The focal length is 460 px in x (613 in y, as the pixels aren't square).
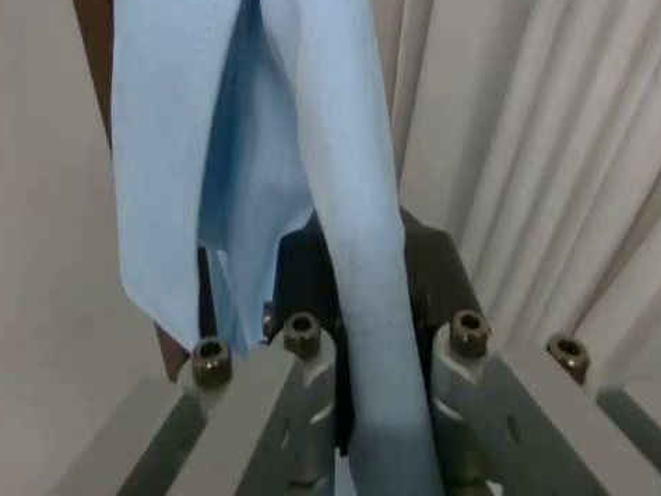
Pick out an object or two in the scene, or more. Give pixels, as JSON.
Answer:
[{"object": "blue cloth", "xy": [289, 102]}]

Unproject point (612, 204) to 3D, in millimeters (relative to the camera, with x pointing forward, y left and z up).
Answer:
(485, -297, 34)

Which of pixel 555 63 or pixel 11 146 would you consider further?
pixel 555 63

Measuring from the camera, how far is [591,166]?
1.582 feet

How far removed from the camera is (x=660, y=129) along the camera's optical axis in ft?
1.411

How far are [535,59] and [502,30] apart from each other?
0.044m

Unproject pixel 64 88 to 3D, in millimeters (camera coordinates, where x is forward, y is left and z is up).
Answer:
(335, 204, 91)

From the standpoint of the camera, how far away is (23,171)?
0.337 meters

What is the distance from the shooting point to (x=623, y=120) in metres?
0.445

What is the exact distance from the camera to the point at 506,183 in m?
0.554

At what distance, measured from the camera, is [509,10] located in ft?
1.568

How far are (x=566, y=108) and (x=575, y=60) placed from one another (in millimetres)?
38

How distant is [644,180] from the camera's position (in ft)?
1.498

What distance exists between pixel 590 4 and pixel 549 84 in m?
0.068

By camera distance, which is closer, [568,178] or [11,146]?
[11,146]

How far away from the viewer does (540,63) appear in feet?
1.554

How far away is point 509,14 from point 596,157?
0.470ft
